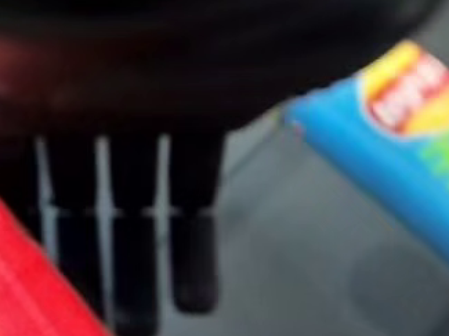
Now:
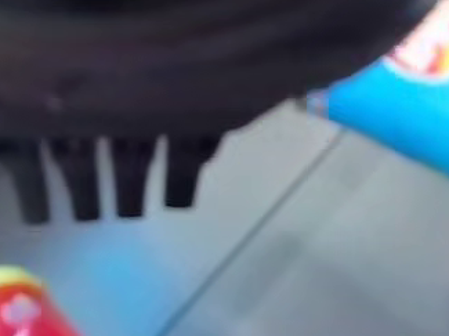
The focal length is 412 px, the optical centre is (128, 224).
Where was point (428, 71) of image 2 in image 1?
[395, 129]
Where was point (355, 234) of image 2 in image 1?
[292, 217]
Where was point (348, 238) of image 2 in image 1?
[286, 220]
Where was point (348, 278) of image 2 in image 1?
[281, 255]
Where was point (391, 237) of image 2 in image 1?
[320, 222]
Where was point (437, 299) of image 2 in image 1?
[345, 277]
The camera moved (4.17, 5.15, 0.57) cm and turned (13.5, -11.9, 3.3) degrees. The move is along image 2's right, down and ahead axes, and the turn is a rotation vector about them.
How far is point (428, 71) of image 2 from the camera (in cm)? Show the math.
Match in image 1: (395, 129)
Lens distortion: small
Corrected for the turn = (395, 129) rotated by (-13.5, 11.9, -3.3) degrees = (521, 200)
Shift in y = 200 − 71 = 129 px
Pixels from centre = 200 − 224 = -24 px
Depth = (focal length × move down − pixels from centre × move ahead) / shift = (412 × 5.15 − (-24) × 0.57) / 129 = (2121.8 − (-13.68)) / 129 = 2135.48 / 129 = 16.6 cm
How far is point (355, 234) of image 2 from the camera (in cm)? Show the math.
Match in image 1: (292, 217)
Lens distortion: small
Corrected for the turn = (292, 217) rotated by (-13.5, 11.9, -3.3) degrees = (410, 307)
Shift in y = 307 − 234 = 73 px
Pixels from centre = 307 − 224 = 83 px
Depth = (focal length × move down − pixels from centre × move ahead) / shift = (412 × 5.15 − 83 × 0.57) / 73 = (2121.8 − 47.31) / 73 = 2074.49 / 73 = 28.4 cm
